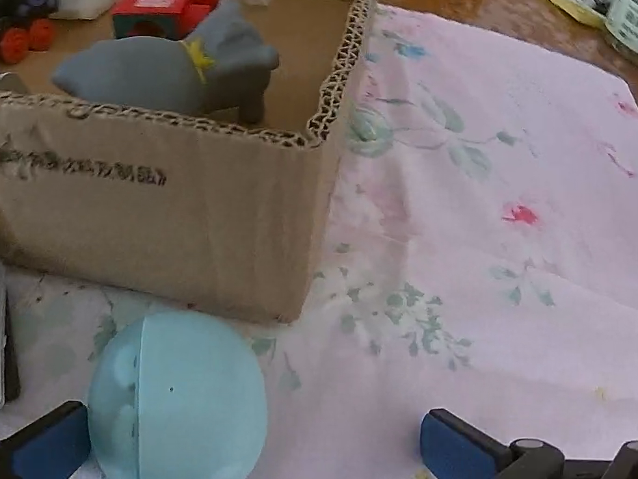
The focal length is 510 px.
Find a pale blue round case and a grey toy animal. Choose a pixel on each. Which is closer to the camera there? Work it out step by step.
Pale blue round case: pixel (178, 402), depth ≈ 13.1 cm
Grey toy animal: pixel (223, 62), depth ≈ 16.1 cm
Compare the depths: 13.1 < 16.1
Answer: pale blue round case
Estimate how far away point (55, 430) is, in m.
0.110
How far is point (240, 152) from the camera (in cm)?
10.5
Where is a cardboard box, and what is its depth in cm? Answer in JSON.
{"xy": [208, 214], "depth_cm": 12.4}
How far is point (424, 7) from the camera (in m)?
0.316
